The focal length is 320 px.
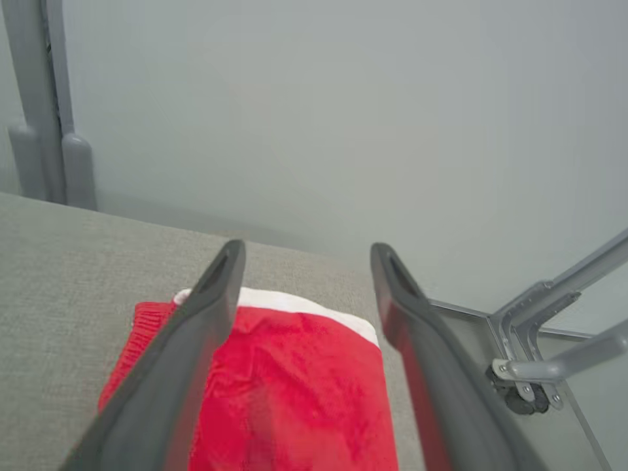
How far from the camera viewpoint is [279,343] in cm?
20.2

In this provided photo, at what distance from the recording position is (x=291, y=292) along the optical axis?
279 mm

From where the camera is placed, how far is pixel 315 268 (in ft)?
1.05

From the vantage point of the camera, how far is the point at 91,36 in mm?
360

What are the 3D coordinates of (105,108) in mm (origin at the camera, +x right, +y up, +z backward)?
(-282, 172, -421)

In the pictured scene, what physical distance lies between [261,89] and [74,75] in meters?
0.24

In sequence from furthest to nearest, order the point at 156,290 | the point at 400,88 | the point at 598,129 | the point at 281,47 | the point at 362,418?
the point at 598,129, the point at 400,88, the point at 281,47, the point at 156,290, the point at 362,418

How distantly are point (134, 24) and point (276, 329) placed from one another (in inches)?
15.08

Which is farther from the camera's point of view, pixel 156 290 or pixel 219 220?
pixel 219 220

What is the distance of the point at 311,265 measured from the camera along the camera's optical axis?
0.32m

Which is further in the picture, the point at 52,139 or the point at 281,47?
the point at 52,139

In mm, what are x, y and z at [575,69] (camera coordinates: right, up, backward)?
(347, 221, -413)

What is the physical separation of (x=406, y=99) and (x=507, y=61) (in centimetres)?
13.3

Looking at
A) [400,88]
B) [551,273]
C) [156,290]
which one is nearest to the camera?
[156,290]

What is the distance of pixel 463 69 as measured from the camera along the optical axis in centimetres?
41.0

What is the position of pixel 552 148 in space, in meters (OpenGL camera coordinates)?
(0.374, 0.136, -0.497)

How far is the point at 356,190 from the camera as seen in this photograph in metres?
0.54

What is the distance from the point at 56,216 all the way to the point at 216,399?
19.6cm

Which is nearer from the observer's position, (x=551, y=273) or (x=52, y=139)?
(x=52, y=139)

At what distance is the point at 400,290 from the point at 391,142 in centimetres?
43.5

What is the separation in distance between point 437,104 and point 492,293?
1.733 ft

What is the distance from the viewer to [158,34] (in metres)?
0.36

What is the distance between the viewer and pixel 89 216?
259mm
